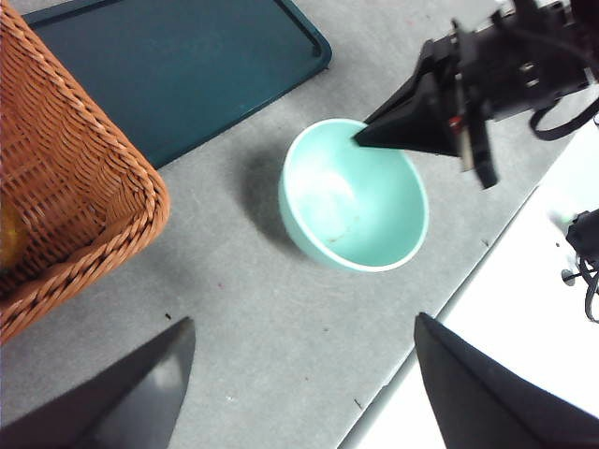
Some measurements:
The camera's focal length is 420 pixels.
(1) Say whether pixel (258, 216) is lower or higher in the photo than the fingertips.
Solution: higher
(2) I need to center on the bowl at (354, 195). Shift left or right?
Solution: right
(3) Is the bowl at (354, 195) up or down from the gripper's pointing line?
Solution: down
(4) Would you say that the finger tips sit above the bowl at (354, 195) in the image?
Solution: no
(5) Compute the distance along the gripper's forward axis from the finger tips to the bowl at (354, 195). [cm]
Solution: 26.0
